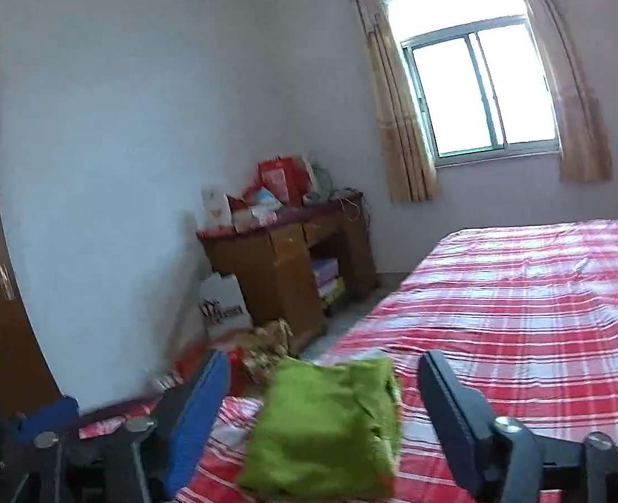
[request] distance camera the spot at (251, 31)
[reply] 255.0 cm
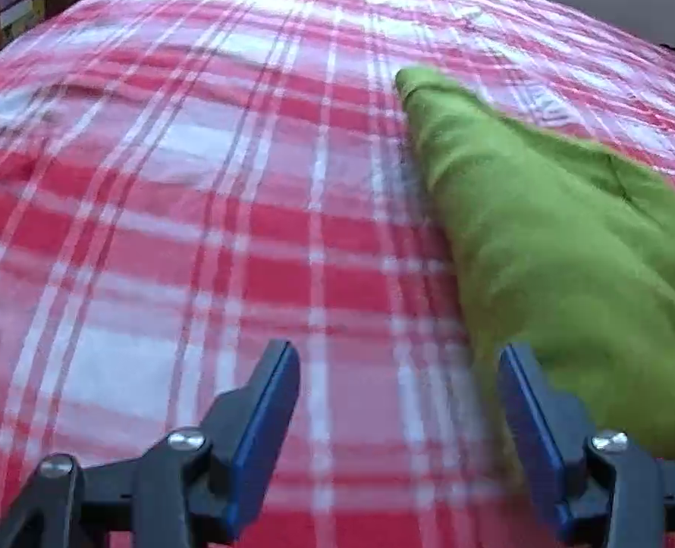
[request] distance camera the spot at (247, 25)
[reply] 43.7 cm
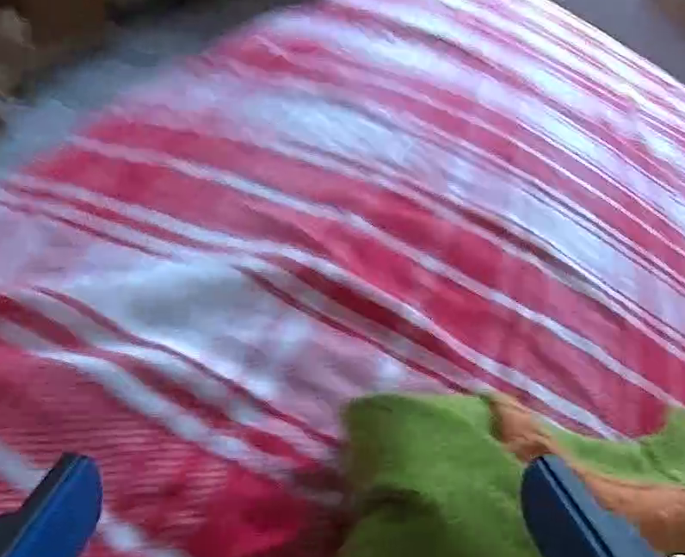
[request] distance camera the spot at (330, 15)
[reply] 46.4 cm
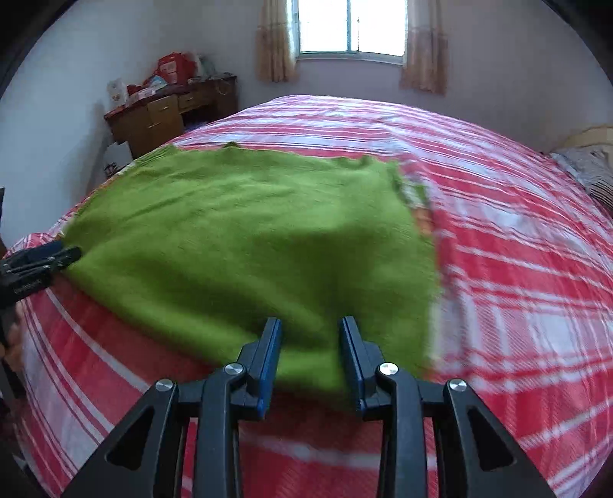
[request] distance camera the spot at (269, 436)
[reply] 8.9 cm
